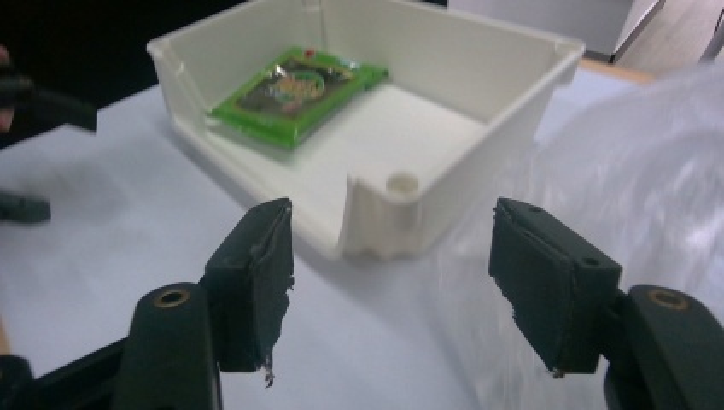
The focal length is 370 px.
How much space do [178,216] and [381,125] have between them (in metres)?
0.188

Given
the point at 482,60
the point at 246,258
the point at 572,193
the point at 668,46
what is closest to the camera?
the point at 246,258

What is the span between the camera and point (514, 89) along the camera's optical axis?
0.295 metres

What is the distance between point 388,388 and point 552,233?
0.149 metres

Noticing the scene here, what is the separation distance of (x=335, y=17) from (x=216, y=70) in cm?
13.8

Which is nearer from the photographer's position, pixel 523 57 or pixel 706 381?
pixel 706 381

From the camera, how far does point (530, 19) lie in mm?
1593

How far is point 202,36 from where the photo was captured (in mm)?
345

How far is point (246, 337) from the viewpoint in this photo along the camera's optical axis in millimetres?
71

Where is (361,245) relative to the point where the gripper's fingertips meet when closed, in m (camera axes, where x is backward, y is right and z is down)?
(-0.114, -0.009, 0.018)

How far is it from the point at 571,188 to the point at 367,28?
26.9cm

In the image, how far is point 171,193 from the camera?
0.308 metres

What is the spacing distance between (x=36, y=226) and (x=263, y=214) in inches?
12.32

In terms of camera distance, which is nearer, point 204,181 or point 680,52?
point 204,181

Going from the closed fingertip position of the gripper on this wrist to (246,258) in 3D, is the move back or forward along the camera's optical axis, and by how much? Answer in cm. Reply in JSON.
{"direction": "back", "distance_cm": 4.2}

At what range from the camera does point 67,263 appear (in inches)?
10.56

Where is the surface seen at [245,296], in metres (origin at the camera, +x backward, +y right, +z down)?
(-0.069, -0.022, 0.017)

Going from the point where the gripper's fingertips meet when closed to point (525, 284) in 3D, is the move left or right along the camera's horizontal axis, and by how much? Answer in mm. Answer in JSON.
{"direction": "right", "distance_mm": 28}

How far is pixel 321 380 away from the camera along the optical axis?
201mm

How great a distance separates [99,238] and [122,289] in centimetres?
5.8

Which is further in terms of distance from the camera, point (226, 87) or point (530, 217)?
point (226, 87)

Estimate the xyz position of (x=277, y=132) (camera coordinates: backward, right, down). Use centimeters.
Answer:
(-32.0, -7.2, -6.2)

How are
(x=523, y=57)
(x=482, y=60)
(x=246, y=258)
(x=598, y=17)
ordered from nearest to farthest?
(x=246, y=258), (x=523, y=57), (x=482, y=60), (x=598, y=17)

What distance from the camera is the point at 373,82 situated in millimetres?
373

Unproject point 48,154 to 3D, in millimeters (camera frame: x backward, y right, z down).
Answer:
(-358, -304, -49)

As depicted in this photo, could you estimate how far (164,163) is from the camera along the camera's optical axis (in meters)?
0.334

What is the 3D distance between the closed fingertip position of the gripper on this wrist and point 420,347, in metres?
0.122
